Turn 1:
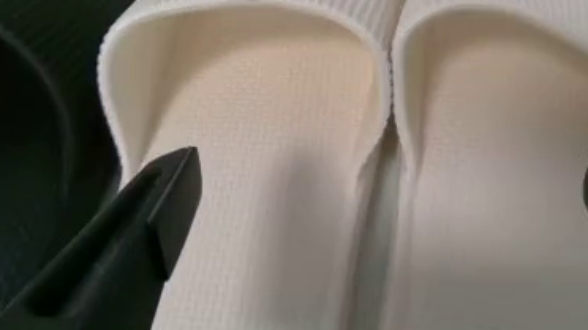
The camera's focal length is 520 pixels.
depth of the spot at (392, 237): 0.186 m.
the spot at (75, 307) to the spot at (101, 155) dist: 0.119 m.
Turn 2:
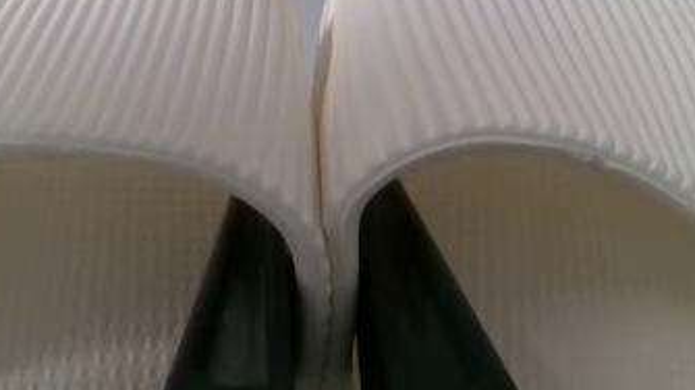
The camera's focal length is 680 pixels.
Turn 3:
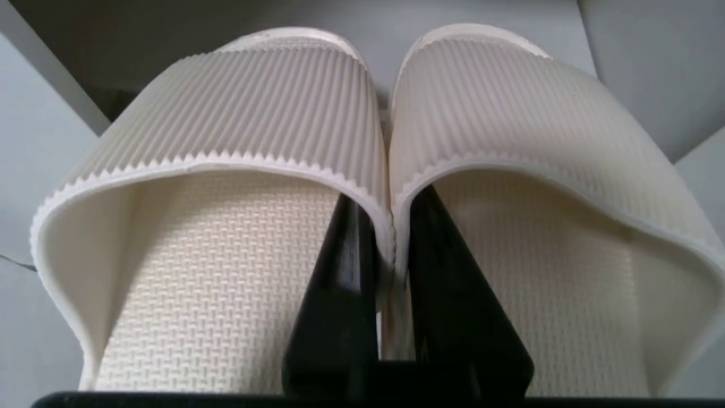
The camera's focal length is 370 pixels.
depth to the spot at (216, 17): 0.261 m.
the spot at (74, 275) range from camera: 0.103 m.
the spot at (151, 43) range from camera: 0.252 m.
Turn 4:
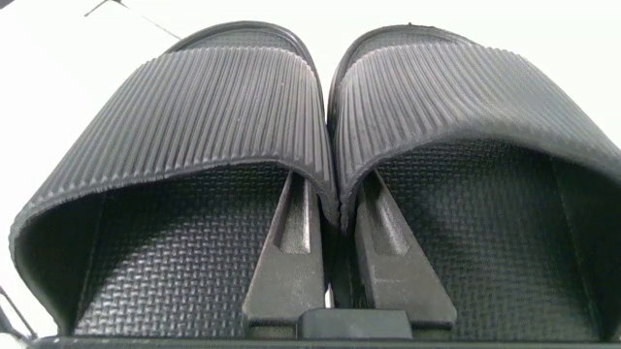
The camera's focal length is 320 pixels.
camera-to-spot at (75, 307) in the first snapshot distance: 0.081 m.
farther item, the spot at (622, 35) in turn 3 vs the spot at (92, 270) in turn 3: The spot at (622, 35) in turn 3.
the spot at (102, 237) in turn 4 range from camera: 0.095 m.
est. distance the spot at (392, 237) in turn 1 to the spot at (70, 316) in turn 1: 0.128 m.
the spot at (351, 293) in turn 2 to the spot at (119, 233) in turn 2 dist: 0.060 m.
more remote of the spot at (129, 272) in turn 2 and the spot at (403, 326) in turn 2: The spot at (129, 272) in turn 2.
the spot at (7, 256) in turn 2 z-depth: 0.123 m.
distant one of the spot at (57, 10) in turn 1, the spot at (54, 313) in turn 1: The spot at (57, 10) in turn 1.
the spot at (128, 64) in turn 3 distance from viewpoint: 0.244 m.
